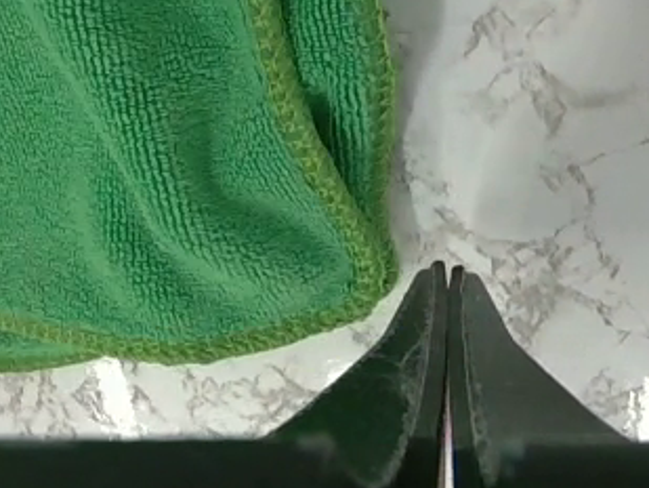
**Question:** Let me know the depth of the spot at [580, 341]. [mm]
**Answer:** 171

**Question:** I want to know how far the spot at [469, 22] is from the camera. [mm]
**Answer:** 143

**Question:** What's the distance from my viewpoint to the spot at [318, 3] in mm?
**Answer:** 140

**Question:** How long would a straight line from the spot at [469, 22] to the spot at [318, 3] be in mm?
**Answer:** 27

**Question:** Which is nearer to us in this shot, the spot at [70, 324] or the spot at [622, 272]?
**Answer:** spot at [622, 272]

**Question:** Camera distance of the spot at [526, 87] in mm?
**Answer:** 146

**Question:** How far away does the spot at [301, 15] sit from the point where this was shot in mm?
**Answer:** 142

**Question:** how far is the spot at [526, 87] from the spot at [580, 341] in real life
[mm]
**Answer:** 58

